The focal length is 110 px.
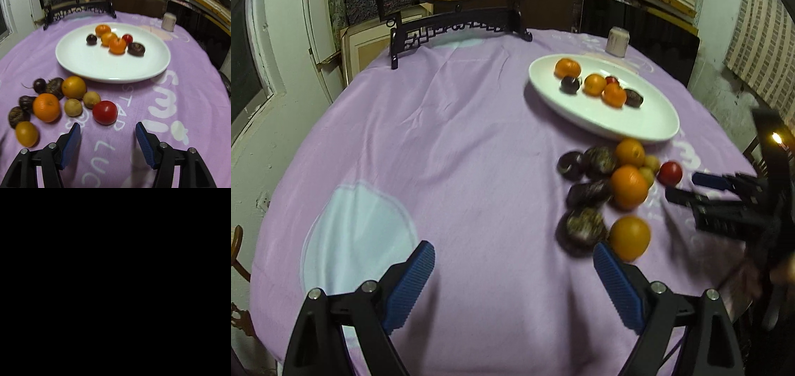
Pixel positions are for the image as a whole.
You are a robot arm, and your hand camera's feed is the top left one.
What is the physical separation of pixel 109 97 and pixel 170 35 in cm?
39.7

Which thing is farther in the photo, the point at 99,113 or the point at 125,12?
the point at 125,12

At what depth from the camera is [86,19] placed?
0.451m

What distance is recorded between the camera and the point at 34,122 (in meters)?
0.129

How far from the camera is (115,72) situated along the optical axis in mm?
191

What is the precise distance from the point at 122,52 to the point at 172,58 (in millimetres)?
137

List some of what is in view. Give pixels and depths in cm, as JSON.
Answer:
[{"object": "pale cup", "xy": [168, 21], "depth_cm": 36.6}, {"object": "white plate", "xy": [93, 67], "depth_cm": 19.8}, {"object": "red tomato", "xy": [105, 112], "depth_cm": 12.5}]

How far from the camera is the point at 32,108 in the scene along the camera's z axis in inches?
4.94

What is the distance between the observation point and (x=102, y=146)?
12.2 centimetres

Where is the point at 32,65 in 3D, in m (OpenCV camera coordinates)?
(-0.211, -0.077, 0.209)

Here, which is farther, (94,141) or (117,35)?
(117,35)

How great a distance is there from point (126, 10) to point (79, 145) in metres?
1.272

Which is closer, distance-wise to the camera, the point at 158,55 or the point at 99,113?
the point at 99,113

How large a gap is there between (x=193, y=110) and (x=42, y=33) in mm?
613

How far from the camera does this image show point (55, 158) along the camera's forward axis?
59 mm

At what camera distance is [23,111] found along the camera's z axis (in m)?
0.119

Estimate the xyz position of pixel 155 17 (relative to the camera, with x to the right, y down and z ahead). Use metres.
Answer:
(0.451, -0.827, 0.888)

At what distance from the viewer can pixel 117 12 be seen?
53.0cm
